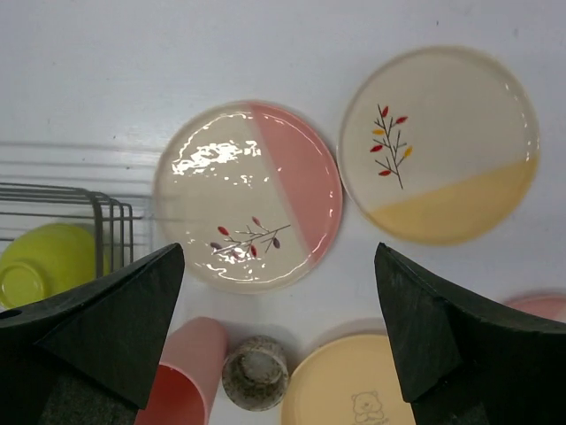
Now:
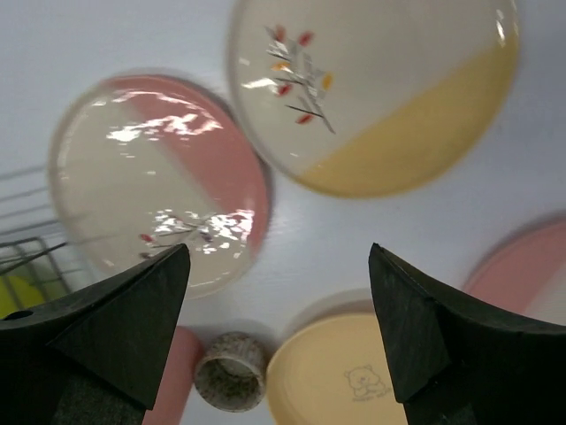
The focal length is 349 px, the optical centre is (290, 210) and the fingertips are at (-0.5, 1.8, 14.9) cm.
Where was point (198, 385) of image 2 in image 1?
[224, 379]
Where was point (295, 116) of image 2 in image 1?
[379, 169]
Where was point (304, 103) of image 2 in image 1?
[388, 161]
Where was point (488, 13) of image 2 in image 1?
[522, 140]
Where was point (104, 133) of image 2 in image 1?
[225, 138]
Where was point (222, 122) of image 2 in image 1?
[324, 155]
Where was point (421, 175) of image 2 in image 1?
[457, 236]
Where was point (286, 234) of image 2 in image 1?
[344, 256]
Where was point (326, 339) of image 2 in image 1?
[346, 358]
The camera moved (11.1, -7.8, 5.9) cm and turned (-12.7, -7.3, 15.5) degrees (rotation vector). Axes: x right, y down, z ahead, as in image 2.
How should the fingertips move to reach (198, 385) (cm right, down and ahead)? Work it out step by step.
Match in image 1: (224, 379)
Lens distortion: small
Corrected for the turn = (224, 379) rotated by (12.7, 7.3, -15.5) degrees = (306, 296)
Parallax in x = 306 - 198 = 108 px
Pixels from centre = 306 - 290 = 16 px
Depth = (focal length * move right - pixels from centre * move ahead) / parallax = (349 * 11.1 - 16 * 5.9) / 108 = (3873.9 - 94.4) / 108 = 3779.5 / 108 = 35.0 cm
Right of the camera ~ -9.3 cm
Down from the camera ~ 17.7 cm
Offset = (right, down, depth) - fingertips = (-9.3, 17.7, 35.0) - (-0.5, 1.8, 14.9) = (-8.8, 15.9, 20.1) cm
Is that point where the fingertips would close? no
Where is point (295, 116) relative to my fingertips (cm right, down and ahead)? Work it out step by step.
Match in image 1: (379, 169)
Lens distortion: small
Corrected for the turn = (379, 169) rotated by (12.7, 7.3, -15.5) degrees = (408, 53)
Parallax in x = 408 - 295 = 113 px
Pixels from centre = 408 - 290 = 118 px
Depth = (focal length * move right - pixels from centre * move ahead) / parallax = (349 * 11.1 - 118 * 5.9) / 113 = (3873.9 - 696.2) / 113 = 3177.7 / 113 = 28.1 cm
Right of the camera = (x - centre x) * depth / focal length = (295 - 290) * 28.1 / 349 = 0.4 cm
Down from the camera = (y - centre y) * depth / focal length = (116 - 210) * 28.1 / 349 = -7.6 cm
Offset = (right, down, depth) - fingertips = (0.4, -7.6, 28.1) - (-0.5, 1.8, 14.9) = (0.9, -9.4, 13.2) cm
Is that point where the fingertips would close? no
